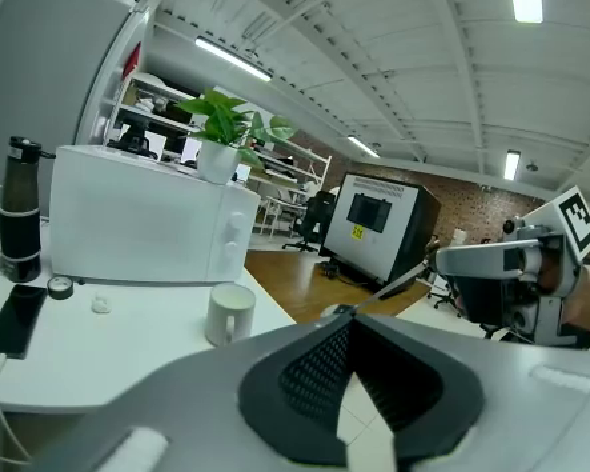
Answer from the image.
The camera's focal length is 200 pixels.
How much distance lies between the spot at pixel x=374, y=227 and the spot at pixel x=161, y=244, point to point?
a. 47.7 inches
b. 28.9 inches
b
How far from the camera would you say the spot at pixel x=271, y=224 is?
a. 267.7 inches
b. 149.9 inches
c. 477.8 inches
b
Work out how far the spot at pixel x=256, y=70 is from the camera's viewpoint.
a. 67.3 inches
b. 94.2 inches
b
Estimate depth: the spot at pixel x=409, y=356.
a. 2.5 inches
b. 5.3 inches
a
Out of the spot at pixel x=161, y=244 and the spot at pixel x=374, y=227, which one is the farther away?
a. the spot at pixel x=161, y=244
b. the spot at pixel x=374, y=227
b
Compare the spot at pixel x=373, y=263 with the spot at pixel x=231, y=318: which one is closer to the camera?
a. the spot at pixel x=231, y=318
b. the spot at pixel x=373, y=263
a
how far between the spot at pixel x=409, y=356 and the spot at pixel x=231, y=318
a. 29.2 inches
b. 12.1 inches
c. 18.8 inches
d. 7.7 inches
b
